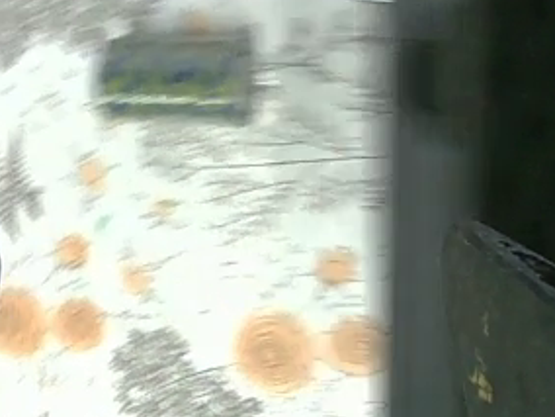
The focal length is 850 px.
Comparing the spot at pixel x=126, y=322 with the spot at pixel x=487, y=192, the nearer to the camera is the spot at pixel x=487, y=192.
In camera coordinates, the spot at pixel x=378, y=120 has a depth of 0.384 m.
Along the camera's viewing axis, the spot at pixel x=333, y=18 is 0.380 m out.
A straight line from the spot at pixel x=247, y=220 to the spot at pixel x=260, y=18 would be 0.096 m long.
